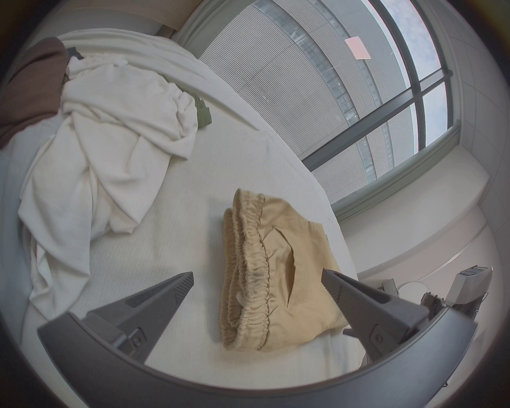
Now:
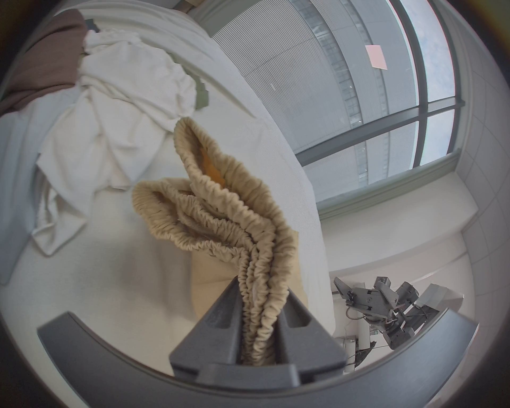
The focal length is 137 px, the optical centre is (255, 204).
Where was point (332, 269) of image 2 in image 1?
[360, 271]
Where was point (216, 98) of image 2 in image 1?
[217, 115]
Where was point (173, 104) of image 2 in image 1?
[174, 123]
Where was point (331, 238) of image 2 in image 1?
[351, 239]
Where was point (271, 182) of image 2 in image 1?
[287, 194]
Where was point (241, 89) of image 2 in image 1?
[237, 105]
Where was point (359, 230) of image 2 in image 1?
[378, 225]
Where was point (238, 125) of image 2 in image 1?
[244, 140]
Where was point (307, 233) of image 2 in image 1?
[331, 240]
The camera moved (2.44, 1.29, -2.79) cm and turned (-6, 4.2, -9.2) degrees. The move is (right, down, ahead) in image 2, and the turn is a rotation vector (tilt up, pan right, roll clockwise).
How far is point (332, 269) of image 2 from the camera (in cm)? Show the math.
In image 1: (360, 271)
Lens distortion: too large to triangulate
Depth: about 162.4 cm
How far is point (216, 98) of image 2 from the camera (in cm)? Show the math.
In image 1: (217, 115)
Lens distortion: too large to triangulate
Depth: about 30.8 cm
